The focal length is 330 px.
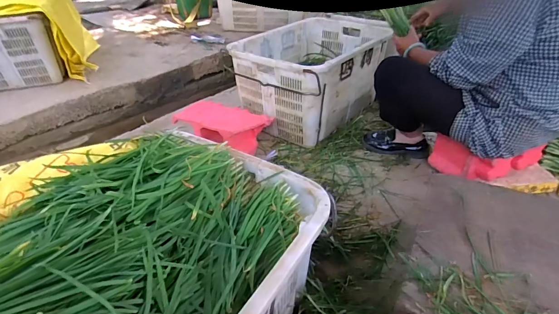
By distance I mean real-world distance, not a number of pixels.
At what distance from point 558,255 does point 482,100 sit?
435 mm

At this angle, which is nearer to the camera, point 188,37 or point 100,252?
point 100,252

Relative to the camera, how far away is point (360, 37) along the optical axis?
5.160 feet

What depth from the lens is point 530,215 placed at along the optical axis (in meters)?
0.731

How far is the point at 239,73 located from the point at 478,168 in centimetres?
92.6

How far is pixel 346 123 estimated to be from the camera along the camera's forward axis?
146.4cm

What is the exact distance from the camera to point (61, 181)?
0.647 meters

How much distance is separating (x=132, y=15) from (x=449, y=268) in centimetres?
272.4

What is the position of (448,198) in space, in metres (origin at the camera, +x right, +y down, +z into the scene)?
(0.407, 0.101, 0.799)

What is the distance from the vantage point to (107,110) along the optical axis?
1.693m

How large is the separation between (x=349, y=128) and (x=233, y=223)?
35.68 inches

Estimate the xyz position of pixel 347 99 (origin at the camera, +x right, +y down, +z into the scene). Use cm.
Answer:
(29.0, -24.4, 140.8)

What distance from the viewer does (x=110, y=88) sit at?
1679 millimetres

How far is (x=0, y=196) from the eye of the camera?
0.623m

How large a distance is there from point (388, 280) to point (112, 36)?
2214mm

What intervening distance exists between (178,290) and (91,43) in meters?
2.056

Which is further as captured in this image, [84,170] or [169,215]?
[84,170]

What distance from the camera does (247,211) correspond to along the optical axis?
60.3 cm

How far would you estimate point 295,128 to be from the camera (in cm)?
131.2

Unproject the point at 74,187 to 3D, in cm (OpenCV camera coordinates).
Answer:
(-36.4, 5.4, 58.8)

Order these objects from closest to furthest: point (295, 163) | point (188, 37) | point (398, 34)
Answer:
point (398, 34)
point (295, 163)
point (188, 37)

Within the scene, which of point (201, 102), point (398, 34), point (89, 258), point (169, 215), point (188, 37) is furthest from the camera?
point (188, 37)

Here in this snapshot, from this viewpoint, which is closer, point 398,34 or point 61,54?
point 398,34
